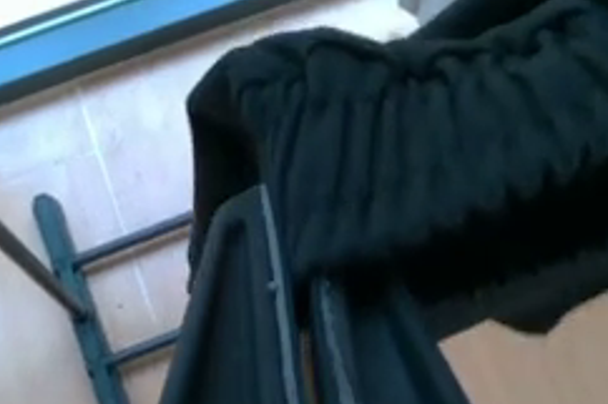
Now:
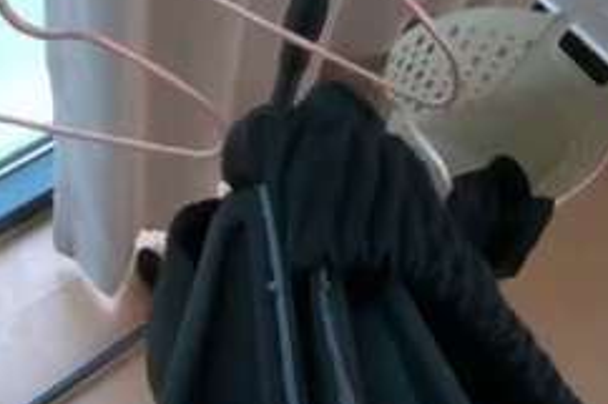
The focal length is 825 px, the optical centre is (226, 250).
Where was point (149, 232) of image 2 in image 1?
out of view
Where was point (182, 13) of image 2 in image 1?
out of view
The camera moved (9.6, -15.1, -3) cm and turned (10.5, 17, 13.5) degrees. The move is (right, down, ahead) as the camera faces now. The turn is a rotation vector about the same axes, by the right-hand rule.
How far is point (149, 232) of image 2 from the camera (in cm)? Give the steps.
Same point in image 1: out of view, so can't triangulate
Depth by eye ≈ 127.5 cm
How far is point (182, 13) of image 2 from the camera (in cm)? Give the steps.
Same point in image 1: out of view, so can't triangulate
Depth by eye ≈ 92.0 cm
